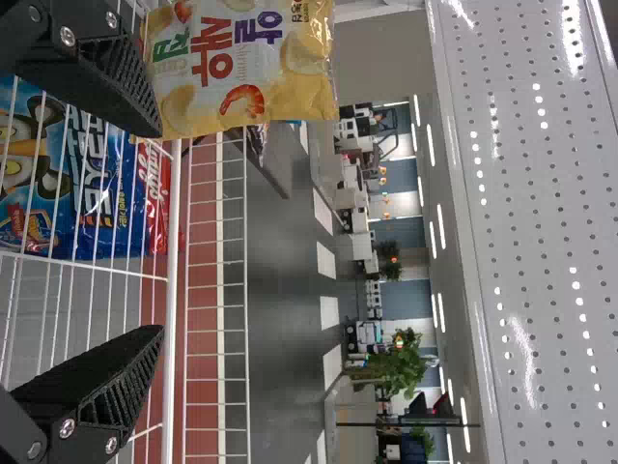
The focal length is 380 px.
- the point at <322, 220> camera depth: 616.0 cm
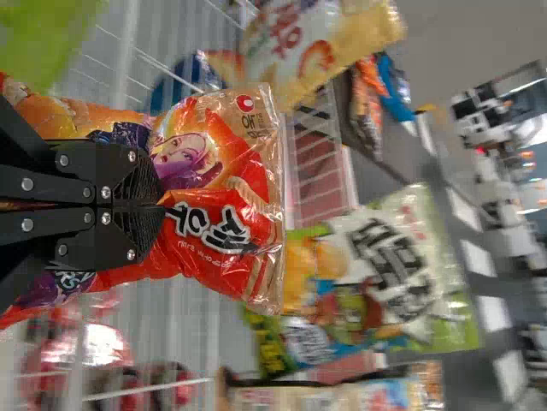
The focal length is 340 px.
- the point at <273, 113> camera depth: 22.3 cm
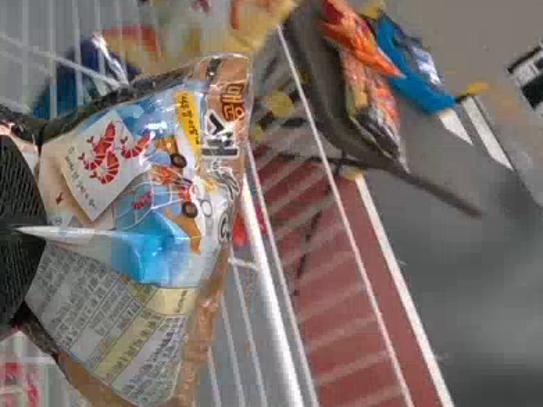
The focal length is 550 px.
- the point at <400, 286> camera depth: 277.6 cm
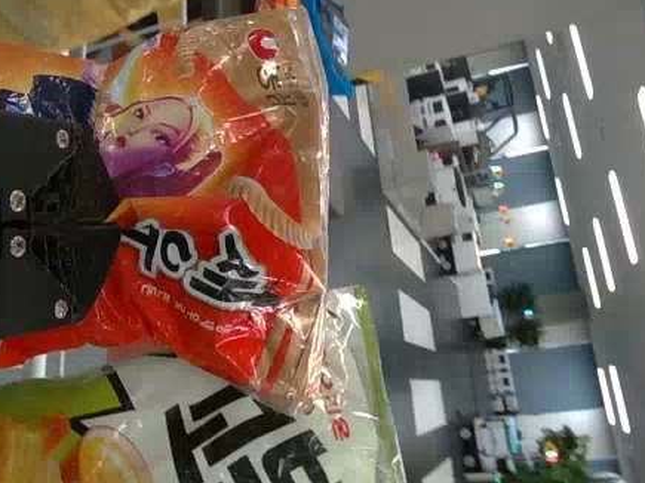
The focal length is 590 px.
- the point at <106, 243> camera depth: 16.5 cm
